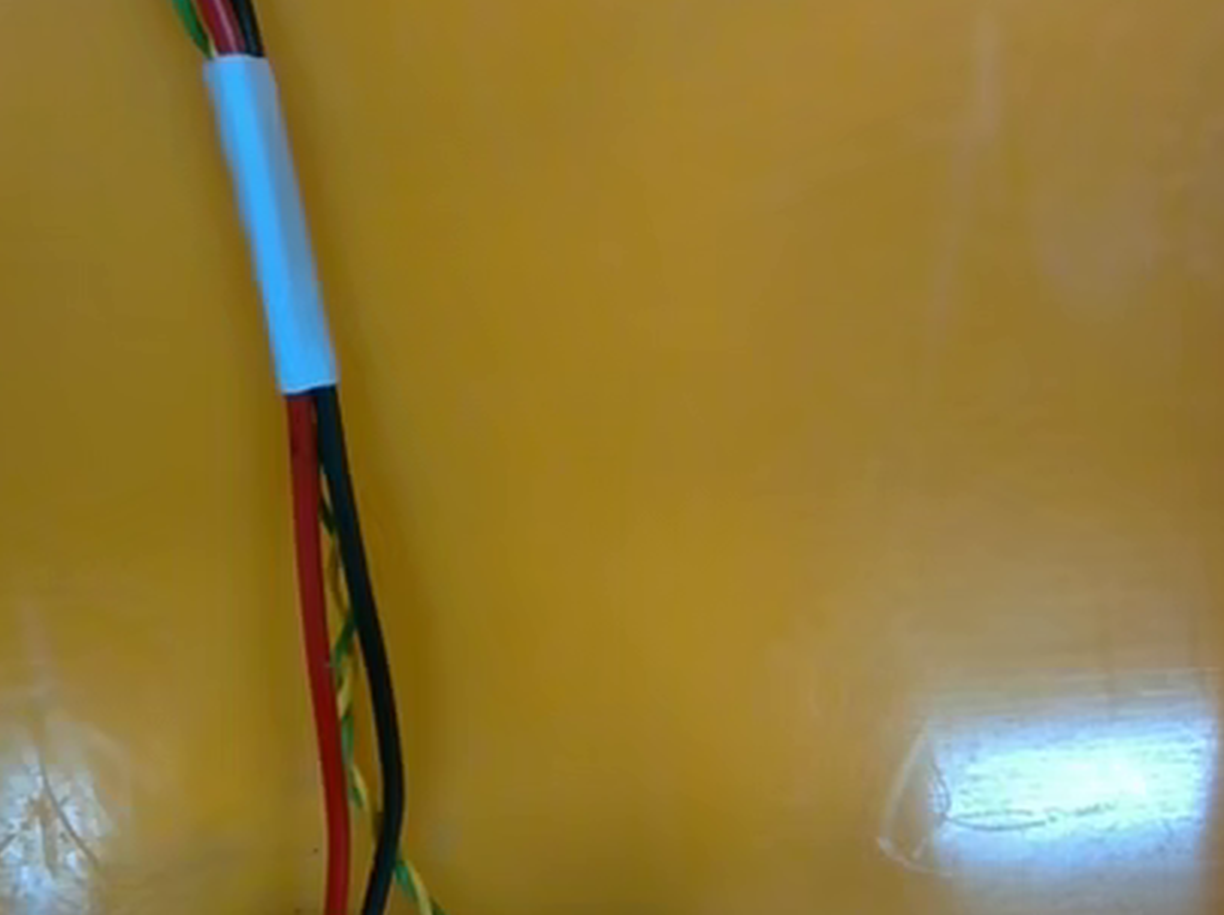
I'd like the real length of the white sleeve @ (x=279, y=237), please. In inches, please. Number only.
1.0

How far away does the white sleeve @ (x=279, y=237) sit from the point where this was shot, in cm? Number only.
8.7

